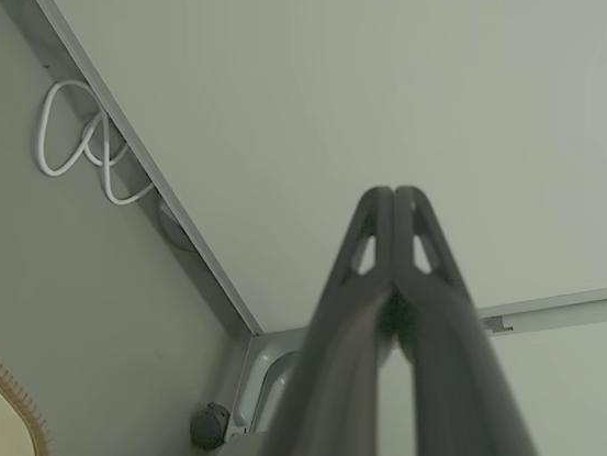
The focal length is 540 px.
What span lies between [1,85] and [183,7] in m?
0.240

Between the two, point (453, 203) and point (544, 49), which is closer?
point (544, 49)

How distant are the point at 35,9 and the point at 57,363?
46.1 cm

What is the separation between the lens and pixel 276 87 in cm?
69.0

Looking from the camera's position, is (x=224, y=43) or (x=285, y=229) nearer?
(x=224, y=43)

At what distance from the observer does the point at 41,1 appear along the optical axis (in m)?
0.676

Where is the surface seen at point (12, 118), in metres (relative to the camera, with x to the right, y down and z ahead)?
(-0.347, -0.136, 0.706)

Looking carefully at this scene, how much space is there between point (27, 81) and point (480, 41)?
572mm

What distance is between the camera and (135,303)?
2.786 ft

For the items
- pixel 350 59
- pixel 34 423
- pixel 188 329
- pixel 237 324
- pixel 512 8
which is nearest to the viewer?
pixel 34 423

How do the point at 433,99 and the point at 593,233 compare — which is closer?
the point at 433,99

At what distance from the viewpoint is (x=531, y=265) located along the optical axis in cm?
80.0

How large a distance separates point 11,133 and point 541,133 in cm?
65.7

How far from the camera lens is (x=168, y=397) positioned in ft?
2.888

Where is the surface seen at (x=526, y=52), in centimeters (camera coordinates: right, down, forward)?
(26.5, -21.0, 59.1)

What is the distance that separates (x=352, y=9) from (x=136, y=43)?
0.902ft

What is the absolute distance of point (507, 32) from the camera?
580mm

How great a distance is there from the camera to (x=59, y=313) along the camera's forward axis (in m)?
0.727

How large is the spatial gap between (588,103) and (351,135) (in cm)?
31.1

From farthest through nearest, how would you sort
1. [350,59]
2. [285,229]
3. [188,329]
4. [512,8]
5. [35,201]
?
1. [188,329]
2. [285,229]
3. [35,201]
4. [350,59]
5. [512,8]

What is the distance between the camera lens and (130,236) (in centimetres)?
86.1

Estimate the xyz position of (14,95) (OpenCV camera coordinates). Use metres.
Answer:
(-0.350, -0.166, 0.712)

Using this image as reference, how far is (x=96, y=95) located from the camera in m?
0.826
